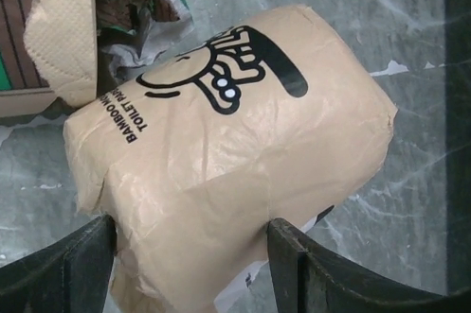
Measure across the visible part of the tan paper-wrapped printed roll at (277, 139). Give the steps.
True size ~ 11.7 cm
Edges: (118, 231), (375, 83)
Apparent size = sqrt((375 - 118)**2 + (231 - 83)**2) = 297 px
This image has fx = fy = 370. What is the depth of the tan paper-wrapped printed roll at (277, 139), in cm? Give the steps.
Depth = focal length * true size / apparent size = 370 * 11.7 / 297 = 14.6 cm
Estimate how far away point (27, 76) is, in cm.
12.8
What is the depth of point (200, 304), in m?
0.143
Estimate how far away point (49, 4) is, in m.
0.113
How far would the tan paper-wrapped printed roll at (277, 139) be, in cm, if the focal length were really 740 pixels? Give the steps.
Depth = focal length * true size / apparent size = 740 * 11.7 / 297 = 29.2 cm
